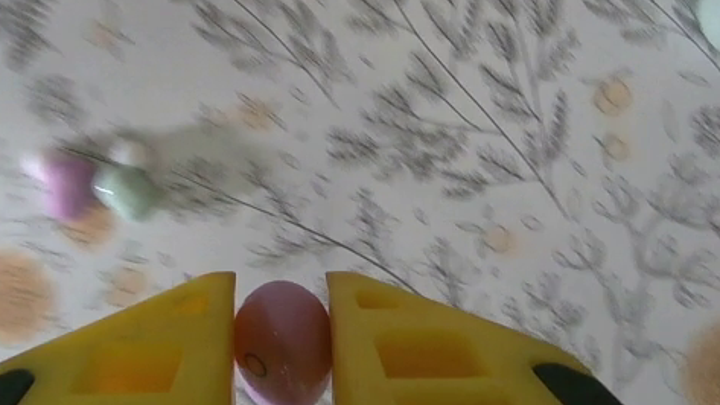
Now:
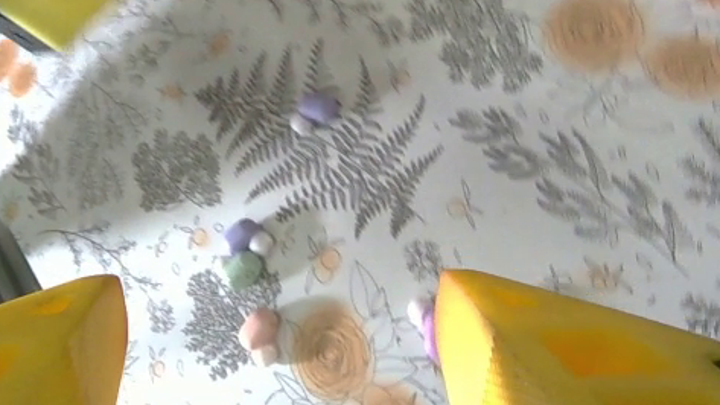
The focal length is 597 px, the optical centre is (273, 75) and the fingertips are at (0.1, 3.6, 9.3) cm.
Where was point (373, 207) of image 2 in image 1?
out of view
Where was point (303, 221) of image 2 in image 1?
out of view
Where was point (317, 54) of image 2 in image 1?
out of view
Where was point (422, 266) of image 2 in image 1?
[50, 108]
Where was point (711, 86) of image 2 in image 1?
out of view
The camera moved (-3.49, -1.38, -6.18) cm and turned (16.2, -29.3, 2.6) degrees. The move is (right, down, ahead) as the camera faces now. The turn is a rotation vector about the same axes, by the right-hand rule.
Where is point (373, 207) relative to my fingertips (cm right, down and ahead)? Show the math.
Match in image 1: out of view, so can't triangulate
Estimated depth ≈ 29.5 cm
Right of the camera = (x − centre x) × depth ÷ focal length = (373 − 273) × 29.5 ÷ 597 = 4.9 cm
Down from the camera = (y − centre y) × depth ÷ focal length = (207 − 75) × 29.5 ÷ 597 = 6.5 cm
From the fingertips = (right, down, depth) − fingertips = (4.9, 6.5, 29.5) − (0.1, 3.6, 9.3) = (4.8, 2.9, 20.2) cm
Between the fingers? no
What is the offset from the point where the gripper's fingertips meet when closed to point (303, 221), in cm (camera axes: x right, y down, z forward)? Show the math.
Match in image 1: out of view, so can't triangulate
Estimated depth ≈ 31.0 cm
Right of the camera = (x − centre x) × depth ÷ focal length = (303 − 273) × 31.0 ÷ 597 = 1.6 cm
Down from the camera = (y − centre y) × depth ÷ focal length = (221 − 75) × 31.0 ÷ 597 = 7.6 cm
From the fingertips = (right, down, depth) − fingertips = (1.6, 7.6, 31.0) − (0.1, 3.6, 9.3) = (1.5, 4.0, 21.7) cm
Between the fingers? no
